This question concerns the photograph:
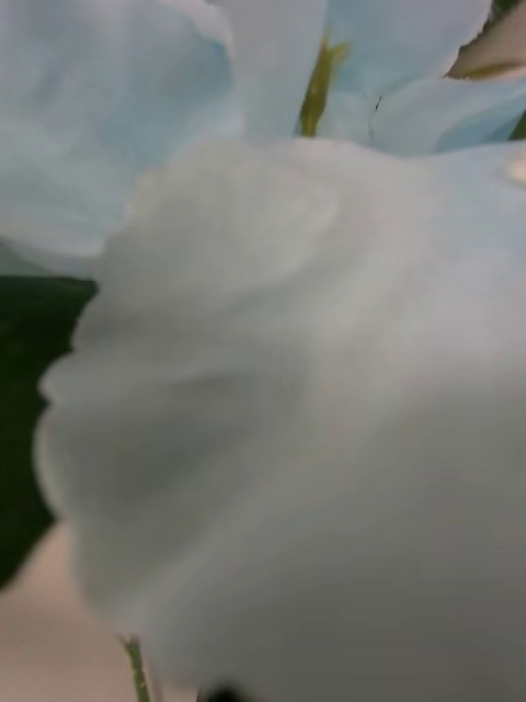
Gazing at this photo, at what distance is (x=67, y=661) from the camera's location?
24.8 cm

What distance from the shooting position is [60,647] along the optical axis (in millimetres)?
250

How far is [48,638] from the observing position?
0.254 m

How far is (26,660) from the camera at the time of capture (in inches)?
10.16

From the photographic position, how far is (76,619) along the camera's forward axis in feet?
0.813

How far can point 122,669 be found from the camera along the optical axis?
234 mm

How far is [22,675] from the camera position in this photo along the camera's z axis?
0.258 metres

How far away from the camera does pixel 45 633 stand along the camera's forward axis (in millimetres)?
255

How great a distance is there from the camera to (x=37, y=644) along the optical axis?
25.6 centimetres
